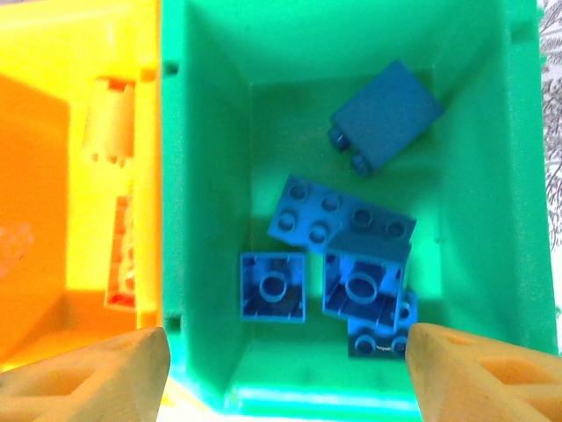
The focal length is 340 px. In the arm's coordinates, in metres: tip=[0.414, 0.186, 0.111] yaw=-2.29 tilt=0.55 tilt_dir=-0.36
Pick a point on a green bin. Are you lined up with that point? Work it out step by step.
Green bin: at (206, 175)
Spot straight below the gripper: (322, 290)
Offset right in the image ≈ -0.037 m
Offset up in the image ≈ 0.053 m
Image right, in the arm's axes = (cos(yaw), sin(yaw)) = (cos(-2.29), sin(-2.29)) = (-0.659, -0.752)
Image up, in the arm's axes = (-sin(yaw), cos(yaw)) = (0.752, -0.659)
Move = offset right * image right + offset up * image up = -0.037 * (-0.659, -0.752) + 0.053 * (0.752, -0.659) = (0.064, -0.007) m
Goal = tip + move = (0.414, 0.186) + (0.064, -0.007) = (0.478, 0.179) m
Length of the move = sqrt(0.064^2 + (-0.007)^2) = 0.064 m
Lined up (within 0.02 m)? 0.064 >= 0.02, so no
